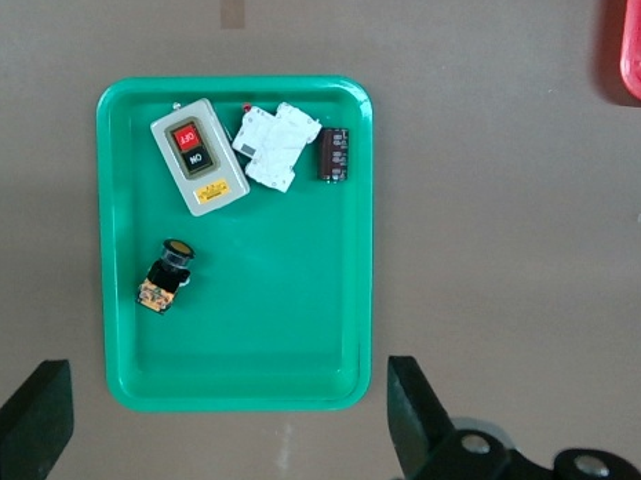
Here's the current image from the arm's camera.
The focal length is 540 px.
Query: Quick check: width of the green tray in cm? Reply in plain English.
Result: Roughly 26.3 centimeters.
